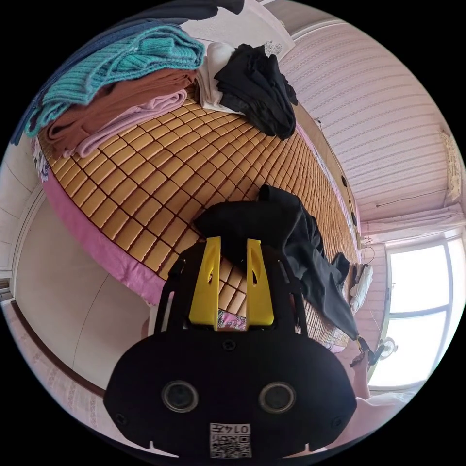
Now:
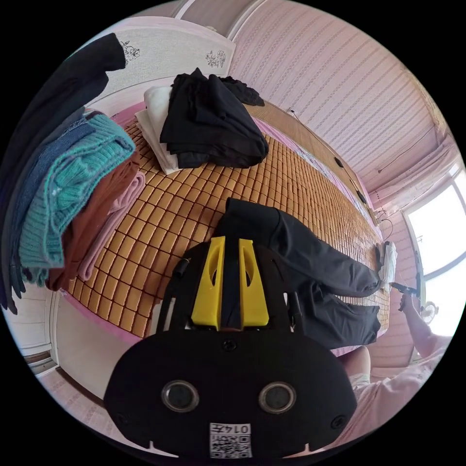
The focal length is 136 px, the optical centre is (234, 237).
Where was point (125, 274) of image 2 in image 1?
[128, 163]
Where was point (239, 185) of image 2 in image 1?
[261, 145]
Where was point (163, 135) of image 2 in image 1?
[219, 74]
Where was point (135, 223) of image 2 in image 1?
[159, 127]
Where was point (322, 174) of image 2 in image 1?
[327, 180]
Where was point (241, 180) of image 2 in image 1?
[263, 143]
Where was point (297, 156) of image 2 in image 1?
[312, 155]
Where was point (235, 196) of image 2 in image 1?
[255, 151]
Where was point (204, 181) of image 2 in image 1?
[233, 127]
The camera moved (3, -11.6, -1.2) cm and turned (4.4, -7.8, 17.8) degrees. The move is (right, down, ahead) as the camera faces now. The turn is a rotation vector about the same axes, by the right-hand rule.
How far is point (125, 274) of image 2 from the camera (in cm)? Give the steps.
Match in image 1: (128, 163)
Lens distortion: too large to triangulate
Depth ~ 19.4 cm
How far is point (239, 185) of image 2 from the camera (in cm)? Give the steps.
Match in image 1: (261, 145)
Lens distortion: too large to triangulate
Depth ~ 36.3 cm
